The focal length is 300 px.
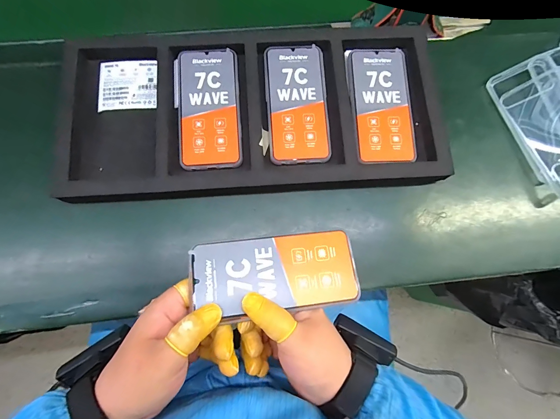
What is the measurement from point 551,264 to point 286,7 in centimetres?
75.7

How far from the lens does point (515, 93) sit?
427 millimetres

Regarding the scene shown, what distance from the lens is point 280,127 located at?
1.277ft

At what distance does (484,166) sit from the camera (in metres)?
0.41

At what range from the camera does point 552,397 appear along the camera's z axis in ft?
3.38

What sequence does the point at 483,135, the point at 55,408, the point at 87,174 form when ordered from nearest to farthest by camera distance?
the point at 55,408 < the point at 87,174 < the point at 483,135

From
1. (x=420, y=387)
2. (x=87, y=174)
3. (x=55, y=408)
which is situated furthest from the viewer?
(x=87, y=174)

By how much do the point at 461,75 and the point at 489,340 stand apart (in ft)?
3.42

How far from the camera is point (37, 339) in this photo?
104.5cm

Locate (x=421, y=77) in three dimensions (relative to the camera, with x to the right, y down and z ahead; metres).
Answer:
(0.192, -0.180, 0.408)

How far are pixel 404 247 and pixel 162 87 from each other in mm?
377

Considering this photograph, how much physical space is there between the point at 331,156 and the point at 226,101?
157mm

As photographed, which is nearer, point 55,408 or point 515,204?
point 55,408

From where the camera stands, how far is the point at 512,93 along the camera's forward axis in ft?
1.40

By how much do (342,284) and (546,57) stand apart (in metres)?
0.43

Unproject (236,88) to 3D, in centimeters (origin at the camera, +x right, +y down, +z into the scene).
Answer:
(-5.8, -16.1, 40.0)

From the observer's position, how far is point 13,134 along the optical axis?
506 millimetres

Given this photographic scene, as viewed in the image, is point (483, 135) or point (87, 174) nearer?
point (87, 174)

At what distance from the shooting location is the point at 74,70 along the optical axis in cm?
39.3

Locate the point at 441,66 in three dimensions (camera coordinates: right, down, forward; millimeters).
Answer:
(235, -208, 436)

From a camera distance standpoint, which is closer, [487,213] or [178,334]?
[178,334]

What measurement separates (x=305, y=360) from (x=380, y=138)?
0.28m

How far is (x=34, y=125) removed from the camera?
52.7cm
